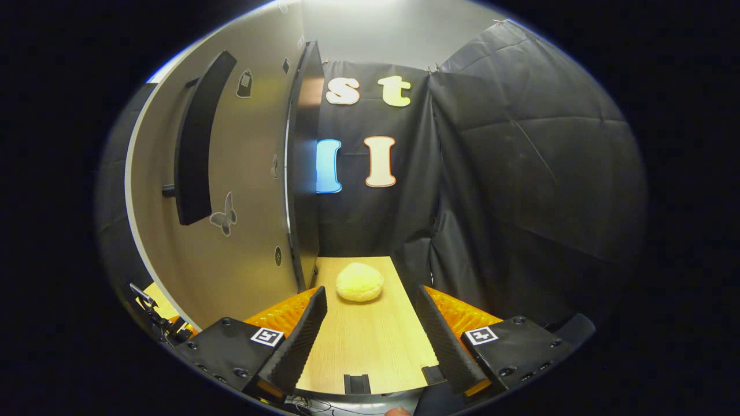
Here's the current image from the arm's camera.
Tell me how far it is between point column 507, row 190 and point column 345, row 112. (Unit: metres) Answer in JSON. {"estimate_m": 0.83}
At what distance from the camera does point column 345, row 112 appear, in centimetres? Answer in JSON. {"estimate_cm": 80}
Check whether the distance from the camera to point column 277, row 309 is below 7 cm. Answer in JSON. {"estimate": false}
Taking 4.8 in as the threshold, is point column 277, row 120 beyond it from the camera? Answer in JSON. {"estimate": true}
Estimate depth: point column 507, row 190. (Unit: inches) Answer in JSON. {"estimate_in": 19}
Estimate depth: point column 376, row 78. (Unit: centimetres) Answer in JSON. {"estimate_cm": 79}
